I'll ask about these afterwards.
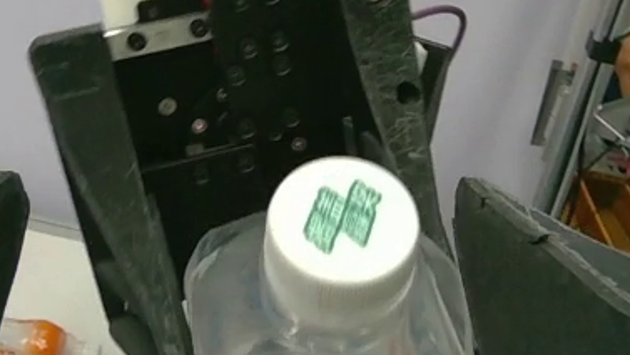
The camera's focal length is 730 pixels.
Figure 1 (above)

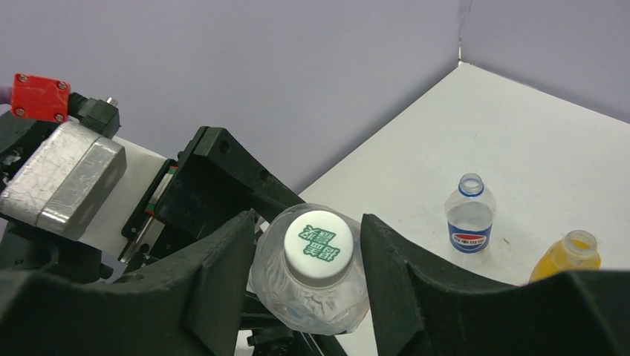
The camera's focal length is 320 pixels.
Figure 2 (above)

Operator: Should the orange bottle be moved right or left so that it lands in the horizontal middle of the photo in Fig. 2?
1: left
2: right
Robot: 1: left
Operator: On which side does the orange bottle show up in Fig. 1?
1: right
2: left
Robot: 2: left
